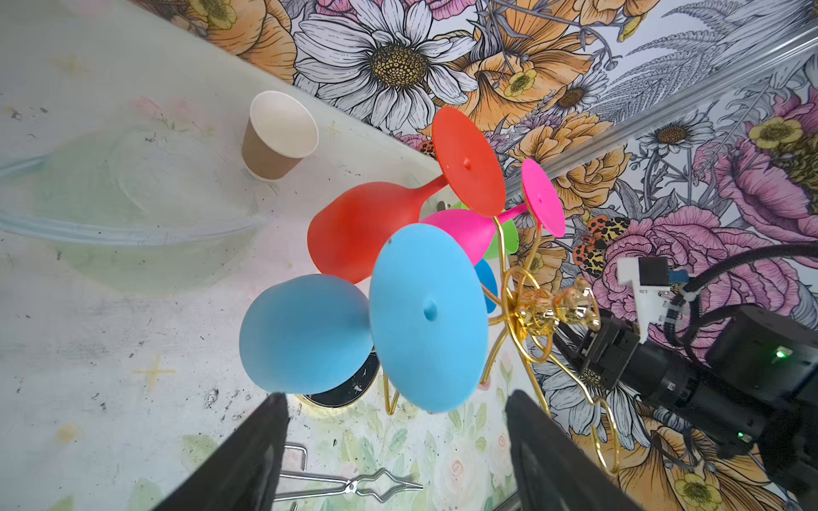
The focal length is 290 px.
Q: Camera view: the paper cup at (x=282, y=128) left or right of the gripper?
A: left
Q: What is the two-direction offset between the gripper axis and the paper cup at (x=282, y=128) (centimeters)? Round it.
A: 14 centimeters to the left and 5 centimeters up
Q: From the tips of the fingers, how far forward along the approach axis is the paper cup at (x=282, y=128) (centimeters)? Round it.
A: 33 centimeters
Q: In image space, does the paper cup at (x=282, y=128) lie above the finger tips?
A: yes
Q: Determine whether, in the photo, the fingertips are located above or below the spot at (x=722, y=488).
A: above
